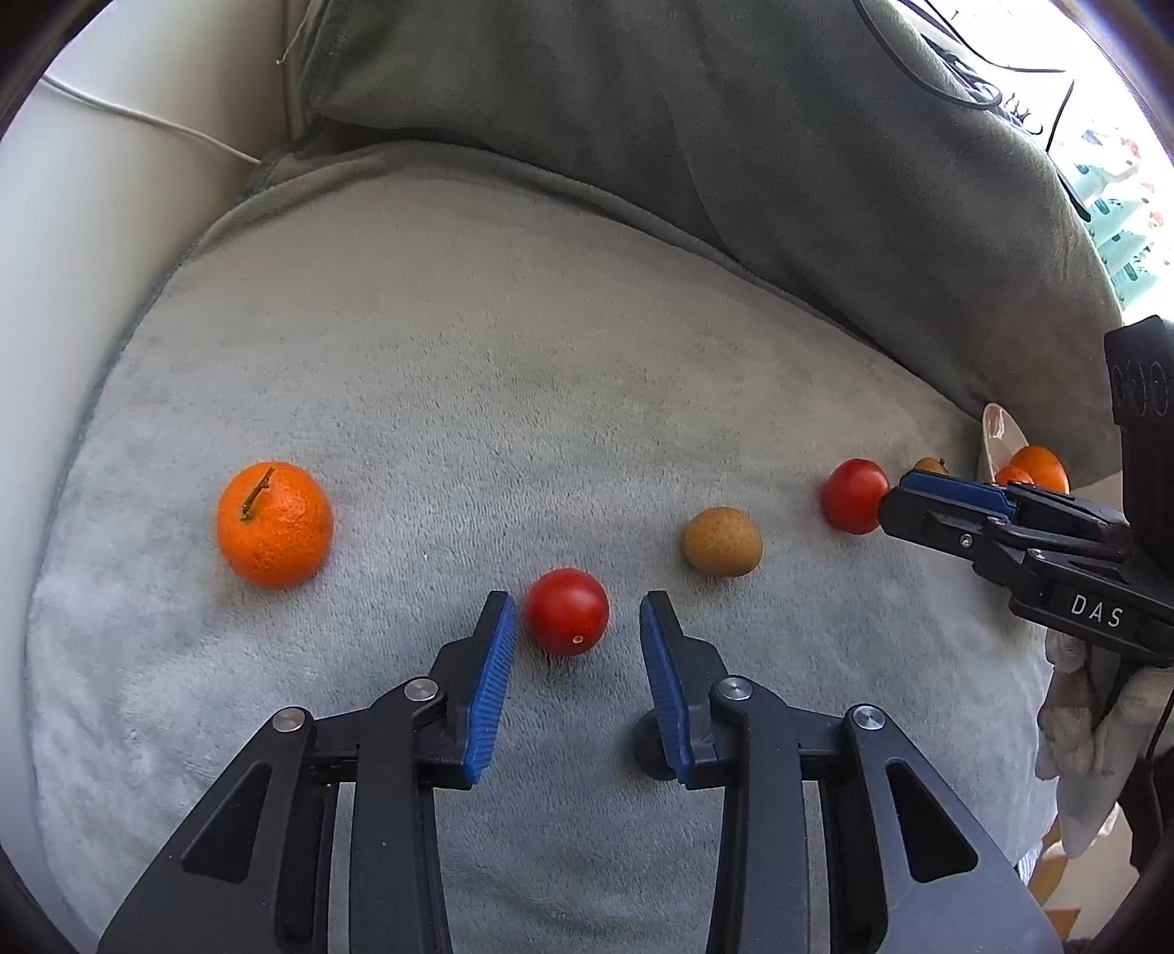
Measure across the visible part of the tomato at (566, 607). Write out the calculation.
Physical size ≈ 2.5 cm
Opposite edges: (566, 568), (566, 655)
Size in pixels = 655 - 568 = 87 px
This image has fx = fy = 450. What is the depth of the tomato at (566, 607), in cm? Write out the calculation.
Distance from the camera = focal length * physical size / size in pixels = 450 * 2.5 / 87 = 12.9 cm
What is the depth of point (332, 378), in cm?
14.3
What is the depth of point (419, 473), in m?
0.141
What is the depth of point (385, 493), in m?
0.136
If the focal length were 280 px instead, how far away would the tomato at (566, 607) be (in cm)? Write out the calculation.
Distance from the camera = focal length * physical size / size in pixels = 280 * 2.5 / 87 = 8.0 cm
